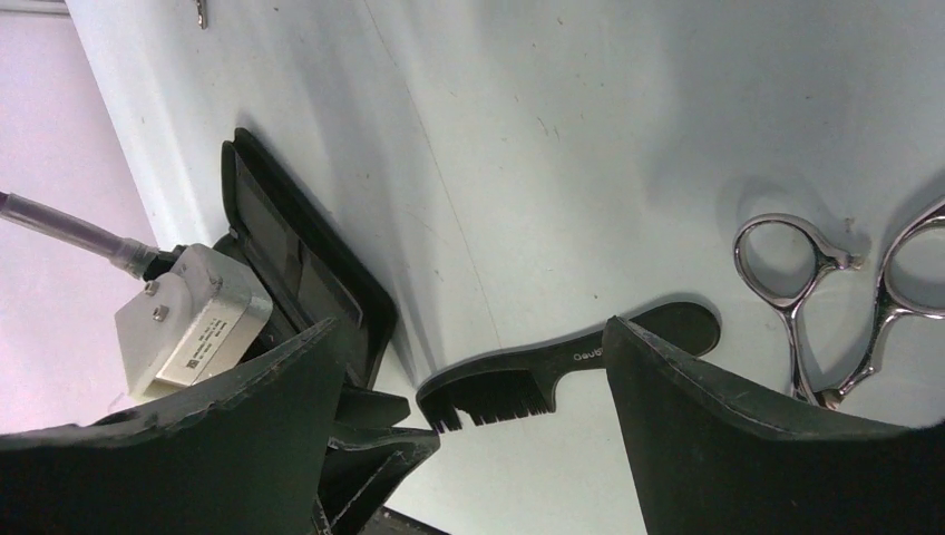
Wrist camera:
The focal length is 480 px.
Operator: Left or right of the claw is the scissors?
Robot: right
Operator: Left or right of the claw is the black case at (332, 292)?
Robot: left
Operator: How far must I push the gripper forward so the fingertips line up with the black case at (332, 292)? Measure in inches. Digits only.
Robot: 4.8
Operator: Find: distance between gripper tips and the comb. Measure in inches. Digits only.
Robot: 4.4
